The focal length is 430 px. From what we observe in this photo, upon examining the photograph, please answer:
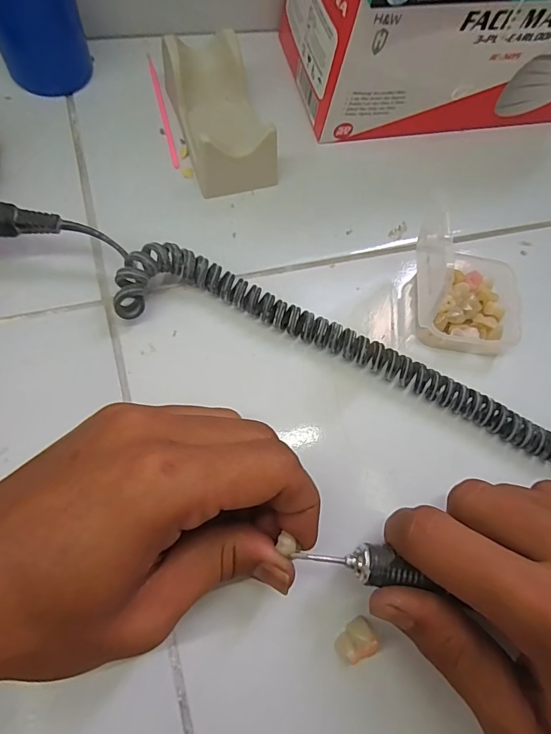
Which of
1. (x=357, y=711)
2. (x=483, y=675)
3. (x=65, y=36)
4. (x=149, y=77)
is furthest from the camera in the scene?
(x=149, y=77)

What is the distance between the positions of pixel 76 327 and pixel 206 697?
179 mm

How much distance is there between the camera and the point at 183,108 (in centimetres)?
26.9

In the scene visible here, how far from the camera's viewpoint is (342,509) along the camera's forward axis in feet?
0.70

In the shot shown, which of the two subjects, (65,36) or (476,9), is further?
(65,36)

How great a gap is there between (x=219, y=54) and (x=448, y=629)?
323 mm

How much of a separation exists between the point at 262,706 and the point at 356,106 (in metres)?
0.32

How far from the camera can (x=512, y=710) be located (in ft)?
0.49

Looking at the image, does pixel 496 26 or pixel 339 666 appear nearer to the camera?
pixel 339 666

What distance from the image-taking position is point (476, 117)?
294 mm

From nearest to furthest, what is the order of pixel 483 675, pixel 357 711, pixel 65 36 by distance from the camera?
pixel 483 675 → pixel 357 711 → pixel 65 36

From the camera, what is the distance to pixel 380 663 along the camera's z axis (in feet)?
0.63

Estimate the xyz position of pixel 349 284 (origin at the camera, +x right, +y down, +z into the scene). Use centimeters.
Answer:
(4.4, -4.9, 25.6)

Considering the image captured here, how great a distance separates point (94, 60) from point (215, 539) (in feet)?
0.99

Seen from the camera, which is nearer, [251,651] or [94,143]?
[251,651]

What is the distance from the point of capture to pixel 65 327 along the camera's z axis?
0.728 ft

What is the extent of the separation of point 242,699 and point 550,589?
130mm

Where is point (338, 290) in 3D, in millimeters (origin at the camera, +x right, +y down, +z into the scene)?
(37, -45, 254)

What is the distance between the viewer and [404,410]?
0.23 m

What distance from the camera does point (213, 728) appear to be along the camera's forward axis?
177mm

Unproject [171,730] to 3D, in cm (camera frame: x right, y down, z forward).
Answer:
(-4.2, 14.7, 17.5)

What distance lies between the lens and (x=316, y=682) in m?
0.19

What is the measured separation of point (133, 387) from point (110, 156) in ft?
0.48
